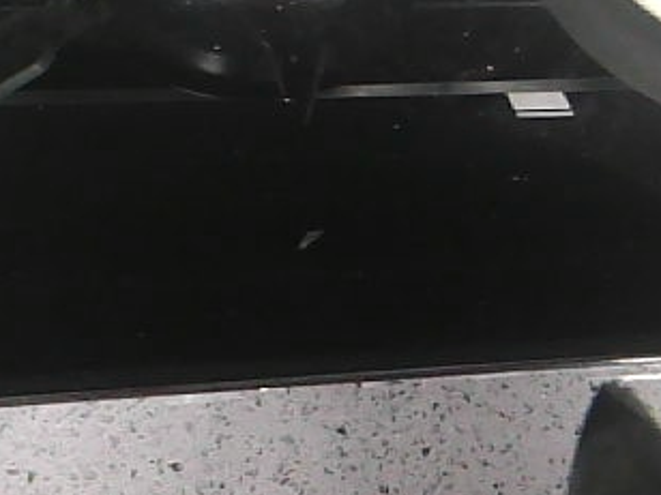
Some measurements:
Q: Depth to the spot at (389, 33), please. Give it in millimetres.
A: about 370 mm
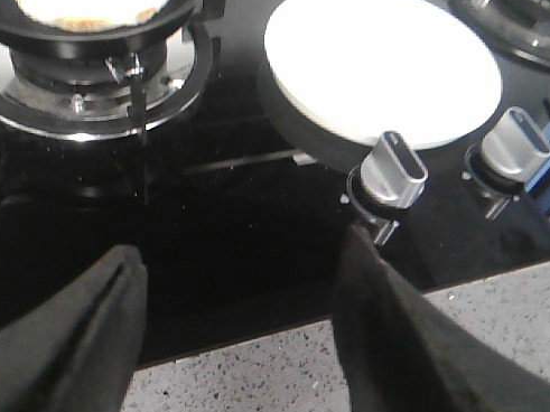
Q: Depth to the spot at (3, 289), please. Give it in millimetres.
A: about 286 mm
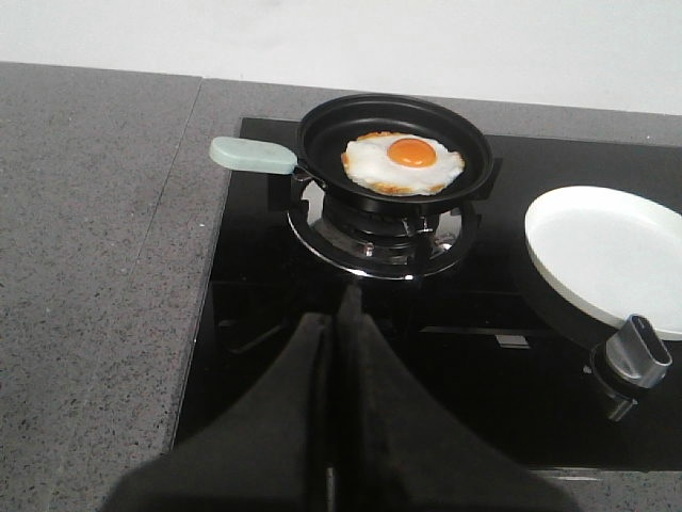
Q: Depth to the spot at (130, 226), please. Give it in millimetres.
A: about 454 mm
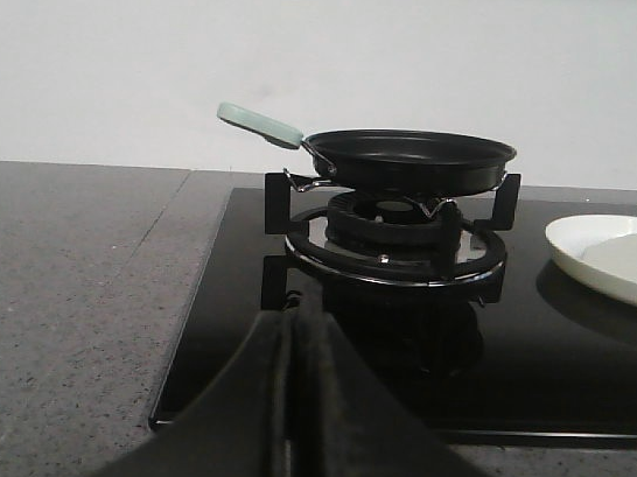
Q: Depth to the spot at (139, 398), please. Give it in millimetres.
A: about 270 mm
